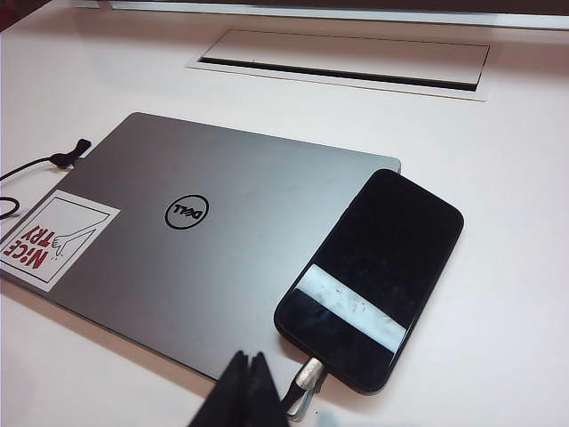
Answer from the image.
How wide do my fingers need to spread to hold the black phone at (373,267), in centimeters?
8.0
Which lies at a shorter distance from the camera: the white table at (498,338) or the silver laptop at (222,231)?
white table
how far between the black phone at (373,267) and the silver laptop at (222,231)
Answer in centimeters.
12.9
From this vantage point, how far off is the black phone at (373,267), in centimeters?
28.3
